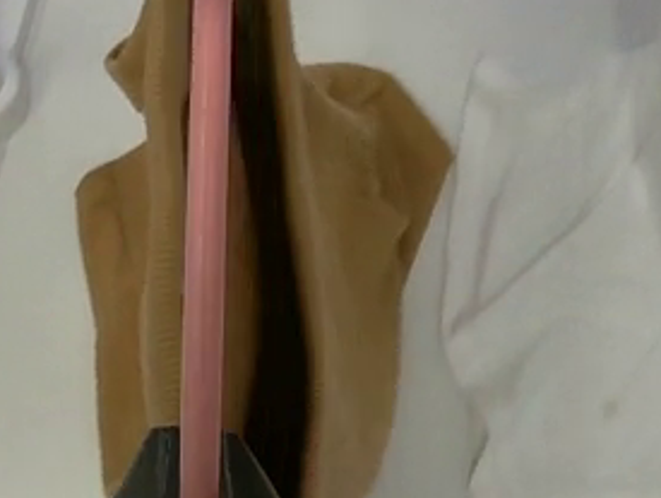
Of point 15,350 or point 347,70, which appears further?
point 347,70

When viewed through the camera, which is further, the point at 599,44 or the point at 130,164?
the point at 599,44

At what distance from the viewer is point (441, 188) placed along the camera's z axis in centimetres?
58.5

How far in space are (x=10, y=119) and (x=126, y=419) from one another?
0.205 m

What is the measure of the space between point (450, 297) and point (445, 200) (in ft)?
0.202

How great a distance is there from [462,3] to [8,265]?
334mm

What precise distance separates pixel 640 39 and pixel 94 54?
0.347 m

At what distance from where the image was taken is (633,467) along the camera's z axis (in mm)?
532

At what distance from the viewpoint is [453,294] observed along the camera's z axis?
0.561 m

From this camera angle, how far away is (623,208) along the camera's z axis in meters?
0.581

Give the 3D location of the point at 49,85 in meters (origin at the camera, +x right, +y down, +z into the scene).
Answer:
(-0.181, -0.105, 0.597)

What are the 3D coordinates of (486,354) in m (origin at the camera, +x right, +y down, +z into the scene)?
(0.087, 0.061, 0.548)

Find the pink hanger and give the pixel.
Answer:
(205, 169)

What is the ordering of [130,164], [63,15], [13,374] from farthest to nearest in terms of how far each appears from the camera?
[63,15] → [130,164] → [13,374]

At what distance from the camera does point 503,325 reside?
554 mm

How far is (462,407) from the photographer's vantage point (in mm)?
540

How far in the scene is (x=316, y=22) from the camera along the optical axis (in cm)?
62.4

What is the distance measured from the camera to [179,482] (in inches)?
4.39
